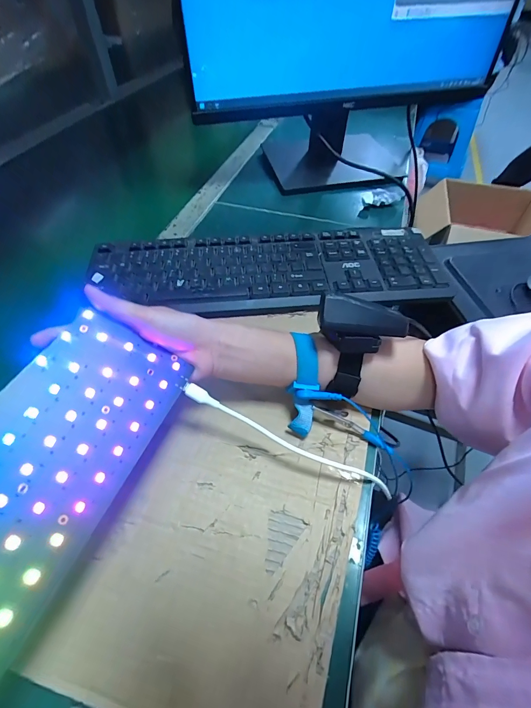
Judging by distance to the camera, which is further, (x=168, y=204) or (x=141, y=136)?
(x=168, y=204)

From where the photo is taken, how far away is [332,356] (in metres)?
0.29

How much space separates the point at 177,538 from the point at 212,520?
0.03 meters

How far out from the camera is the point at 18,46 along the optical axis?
35.81 inches

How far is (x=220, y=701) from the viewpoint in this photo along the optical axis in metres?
0.20

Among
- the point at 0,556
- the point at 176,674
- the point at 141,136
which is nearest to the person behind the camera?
the point at 0,556

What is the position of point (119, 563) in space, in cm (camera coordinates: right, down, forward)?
(-10.5, 15.0, 24.1)

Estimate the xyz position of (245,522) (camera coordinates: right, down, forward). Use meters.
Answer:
(-0.015, 0.130, 0.259)

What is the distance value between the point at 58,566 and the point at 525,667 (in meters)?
0.26

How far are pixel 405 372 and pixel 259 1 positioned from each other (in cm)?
59.3

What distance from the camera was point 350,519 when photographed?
0.858ft

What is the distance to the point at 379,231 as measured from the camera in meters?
0.47

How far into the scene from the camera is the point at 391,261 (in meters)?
0.43

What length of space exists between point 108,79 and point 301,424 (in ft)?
3.33

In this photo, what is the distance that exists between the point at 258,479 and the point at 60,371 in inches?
6.74

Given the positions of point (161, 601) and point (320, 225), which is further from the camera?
point (320, 225)

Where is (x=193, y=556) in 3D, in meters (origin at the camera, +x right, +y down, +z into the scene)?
(-0.052, 0.147, 0.246)

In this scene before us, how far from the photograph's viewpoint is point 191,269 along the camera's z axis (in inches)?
16.43

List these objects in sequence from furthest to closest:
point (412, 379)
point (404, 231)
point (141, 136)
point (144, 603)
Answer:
point (141, 136)
point (404, 231)
point (412, 379)
point (144, 603)

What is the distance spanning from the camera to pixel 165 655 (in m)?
0.21

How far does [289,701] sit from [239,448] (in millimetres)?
161

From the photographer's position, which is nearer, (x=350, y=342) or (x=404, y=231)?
(x=350, y=342)

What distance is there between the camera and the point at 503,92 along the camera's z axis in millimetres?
1621
